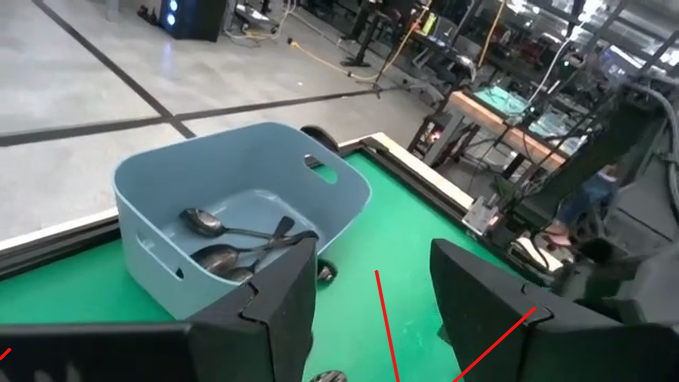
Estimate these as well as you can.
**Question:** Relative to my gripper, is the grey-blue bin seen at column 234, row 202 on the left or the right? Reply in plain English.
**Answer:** That's left.

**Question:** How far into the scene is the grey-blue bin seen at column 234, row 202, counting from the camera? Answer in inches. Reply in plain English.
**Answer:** Roughly 19.5 inches.

